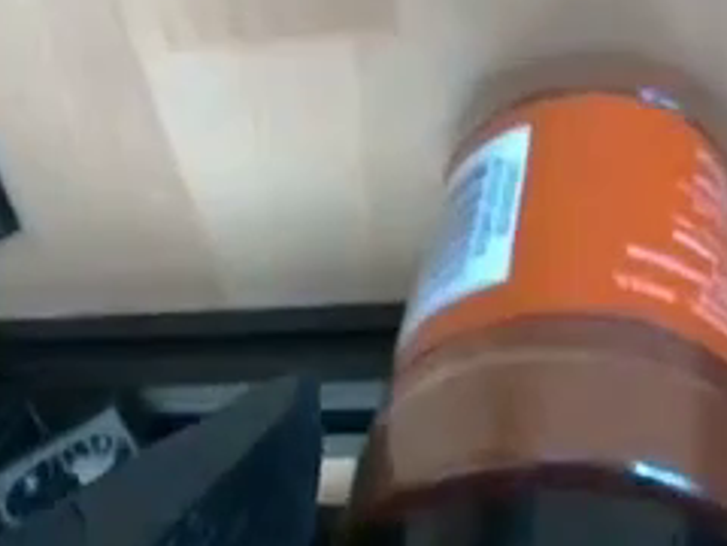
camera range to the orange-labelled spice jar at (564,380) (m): 0.096
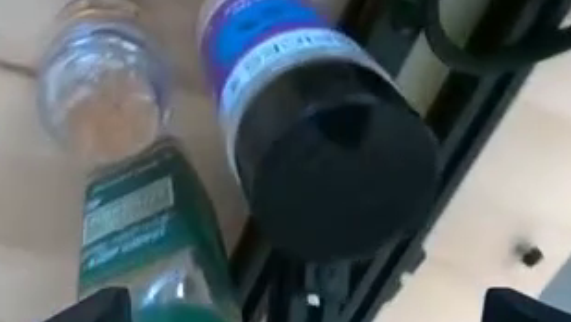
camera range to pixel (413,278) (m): 0.310
